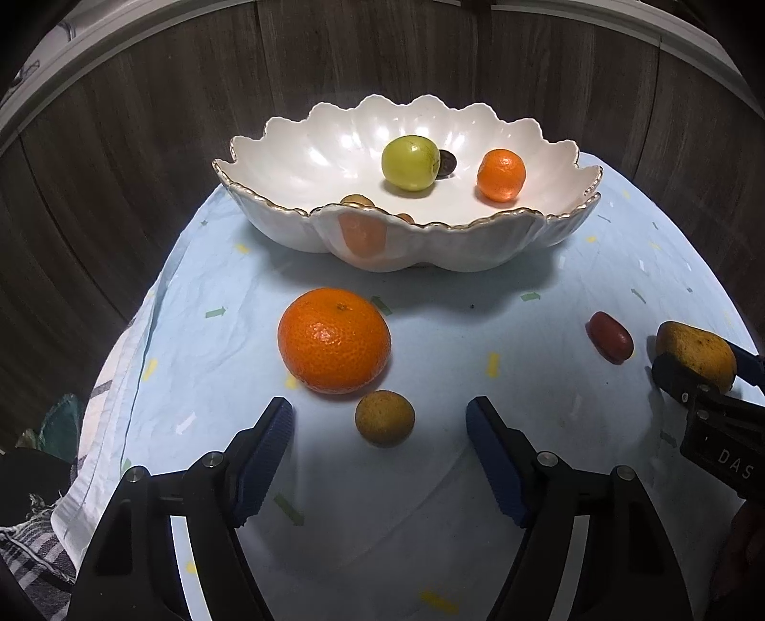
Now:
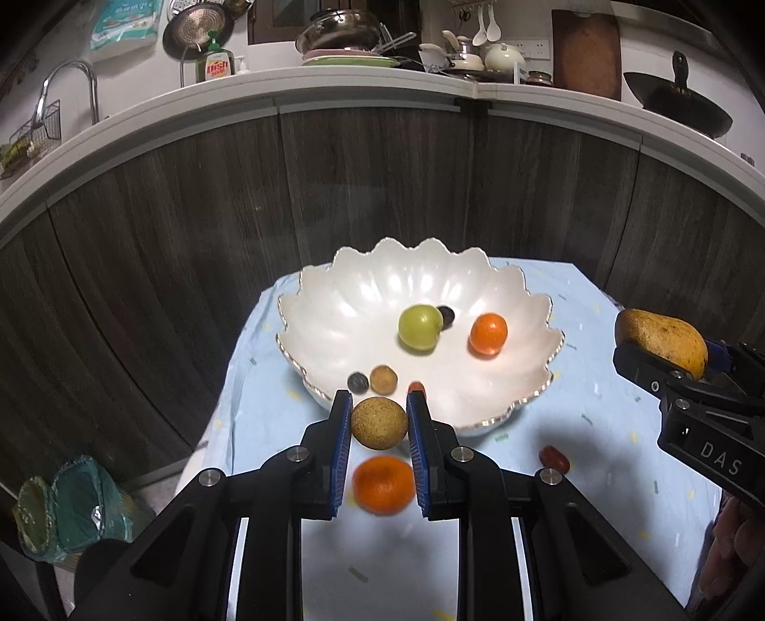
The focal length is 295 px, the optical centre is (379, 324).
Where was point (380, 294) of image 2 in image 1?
[363, 144]
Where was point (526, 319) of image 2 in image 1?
[547, 167]
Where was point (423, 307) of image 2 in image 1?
[413, 137]
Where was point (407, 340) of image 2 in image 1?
[393, 178]
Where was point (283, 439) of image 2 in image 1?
[218, 300]
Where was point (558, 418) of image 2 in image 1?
[603, 286]
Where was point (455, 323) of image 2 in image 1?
[458, 171]
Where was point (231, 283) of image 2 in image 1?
[204, 173]
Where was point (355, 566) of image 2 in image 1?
[286, 494]
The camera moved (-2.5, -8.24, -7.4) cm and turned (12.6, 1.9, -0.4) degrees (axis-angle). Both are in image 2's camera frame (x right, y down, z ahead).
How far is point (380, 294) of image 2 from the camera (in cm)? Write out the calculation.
In image 1: (363, 144)
Lens distortion: too large to triangulate
Depth ≈ 37.9 cm
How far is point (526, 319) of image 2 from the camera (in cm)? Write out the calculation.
In image 1: (547, 167)
Lens distortion: too large to triangulate
Depth ≈ 30.1 cm
